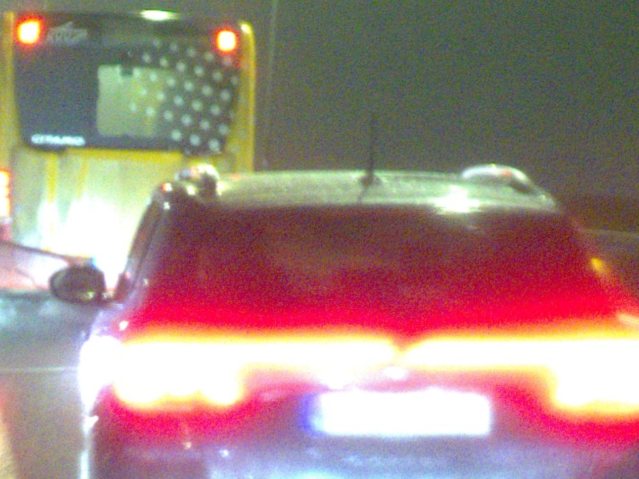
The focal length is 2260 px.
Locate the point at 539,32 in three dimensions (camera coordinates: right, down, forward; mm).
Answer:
(565, -527, 5808)

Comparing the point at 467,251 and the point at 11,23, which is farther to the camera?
the point at 11,23

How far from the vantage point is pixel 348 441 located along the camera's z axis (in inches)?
227

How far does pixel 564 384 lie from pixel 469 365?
0.25 metres

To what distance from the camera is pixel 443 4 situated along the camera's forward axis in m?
5.80

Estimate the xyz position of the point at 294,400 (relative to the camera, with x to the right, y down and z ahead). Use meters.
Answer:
(-0.06, 0.41, 5.77)

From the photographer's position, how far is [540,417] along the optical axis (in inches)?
230

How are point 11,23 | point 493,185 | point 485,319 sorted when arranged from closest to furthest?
1. point 485,319
2. point 493,185
3. point 11,23

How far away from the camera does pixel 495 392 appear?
5.85m

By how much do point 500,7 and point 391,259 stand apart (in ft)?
2.33

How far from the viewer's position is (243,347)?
5708mm

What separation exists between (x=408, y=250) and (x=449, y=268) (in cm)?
12

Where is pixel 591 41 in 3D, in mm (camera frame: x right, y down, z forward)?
(693, -503, 5790)

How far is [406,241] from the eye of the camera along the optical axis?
587 cm

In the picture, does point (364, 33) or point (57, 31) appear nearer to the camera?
point (364, 33)

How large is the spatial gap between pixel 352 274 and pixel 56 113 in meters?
15.3

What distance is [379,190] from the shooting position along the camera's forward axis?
5.86 meters

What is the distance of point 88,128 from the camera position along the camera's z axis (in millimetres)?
20840

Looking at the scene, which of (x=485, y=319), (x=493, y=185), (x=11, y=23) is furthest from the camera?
(x=11, y=23)

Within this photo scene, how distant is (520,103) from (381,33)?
408mm

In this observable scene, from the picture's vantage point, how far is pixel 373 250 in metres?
5.90

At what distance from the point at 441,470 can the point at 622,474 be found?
1.57 feet
